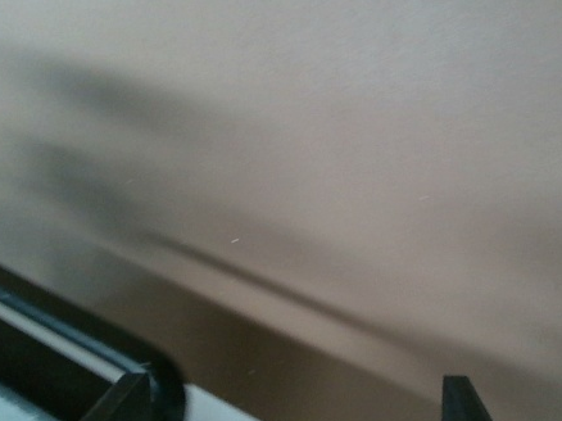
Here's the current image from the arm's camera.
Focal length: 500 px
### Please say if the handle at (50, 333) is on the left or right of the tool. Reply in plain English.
To reach the handle at (50, 333), the hand has to go left.

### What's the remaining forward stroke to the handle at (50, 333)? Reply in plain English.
The approach-axis offset between the TCP and the handle at (50, 333) is 34 mm.

